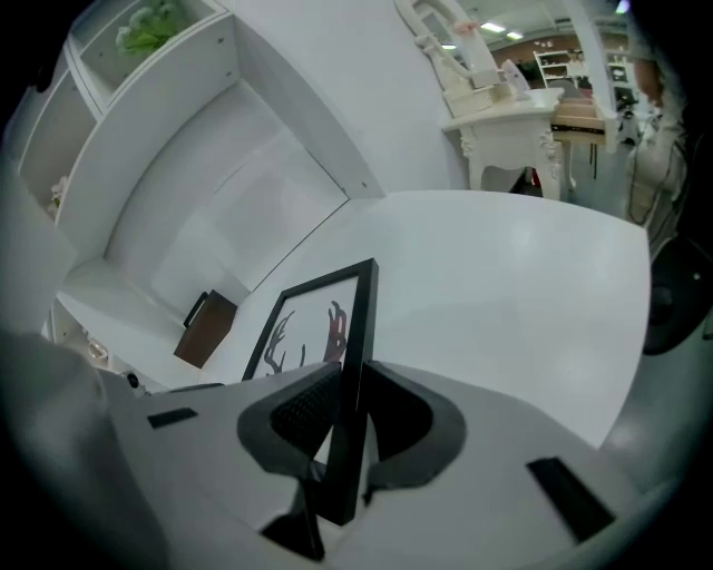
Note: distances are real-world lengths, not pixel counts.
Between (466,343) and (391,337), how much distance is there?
52 millimetres

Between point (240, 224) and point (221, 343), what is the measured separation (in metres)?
0.33

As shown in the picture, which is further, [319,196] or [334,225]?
[319,196]

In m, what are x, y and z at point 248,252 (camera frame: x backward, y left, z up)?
(-0.427, 0.309, 0.086)

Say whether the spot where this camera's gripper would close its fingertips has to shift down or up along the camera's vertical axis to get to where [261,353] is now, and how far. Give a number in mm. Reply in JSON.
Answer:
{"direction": "down", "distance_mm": 31}

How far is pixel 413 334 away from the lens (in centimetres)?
11.3

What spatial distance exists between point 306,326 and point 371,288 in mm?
75

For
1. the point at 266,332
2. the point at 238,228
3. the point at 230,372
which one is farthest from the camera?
the point at 238,228

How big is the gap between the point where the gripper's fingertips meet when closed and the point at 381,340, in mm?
33

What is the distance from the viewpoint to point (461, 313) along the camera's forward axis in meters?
0.10

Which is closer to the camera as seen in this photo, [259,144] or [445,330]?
[445,330]

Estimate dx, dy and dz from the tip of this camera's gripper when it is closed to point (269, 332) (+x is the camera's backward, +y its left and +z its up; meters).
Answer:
(-0.085, 0.103, -0.010)

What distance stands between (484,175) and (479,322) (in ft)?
2.87

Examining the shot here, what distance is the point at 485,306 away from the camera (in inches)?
3.68

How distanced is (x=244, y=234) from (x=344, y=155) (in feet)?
1.11

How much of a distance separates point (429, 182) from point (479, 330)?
2.416 feet

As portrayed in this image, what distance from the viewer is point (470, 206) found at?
0.16 metres

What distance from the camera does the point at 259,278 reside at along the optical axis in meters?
0.45

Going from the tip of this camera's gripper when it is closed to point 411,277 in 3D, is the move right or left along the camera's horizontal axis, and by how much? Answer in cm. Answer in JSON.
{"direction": "right", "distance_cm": 5.6}

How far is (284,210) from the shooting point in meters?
0.43

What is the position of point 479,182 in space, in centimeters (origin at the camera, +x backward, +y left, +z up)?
(-61.4, -56.9, 46.8)

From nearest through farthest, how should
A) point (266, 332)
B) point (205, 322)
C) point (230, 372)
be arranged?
point (266, 332) → point (230, 372) → point (205, 322)

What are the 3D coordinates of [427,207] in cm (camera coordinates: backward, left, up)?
(-20.4, -9.3, 10.0)

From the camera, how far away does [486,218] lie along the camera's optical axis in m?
0.13

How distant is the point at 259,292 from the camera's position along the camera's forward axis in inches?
16.23

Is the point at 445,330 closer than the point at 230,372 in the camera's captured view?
Yes

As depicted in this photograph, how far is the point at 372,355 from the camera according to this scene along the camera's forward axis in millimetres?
122
